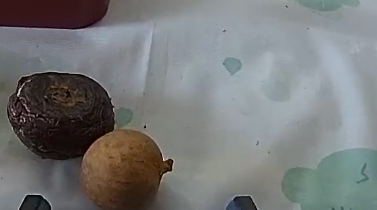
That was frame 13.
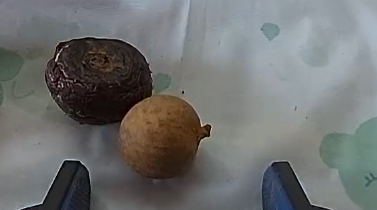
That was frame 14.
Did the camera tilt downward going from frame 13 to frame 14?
yes
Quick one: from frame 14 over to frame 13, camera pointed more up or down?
up
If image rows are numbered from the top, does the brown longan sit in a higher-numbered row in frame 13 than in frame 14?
yes
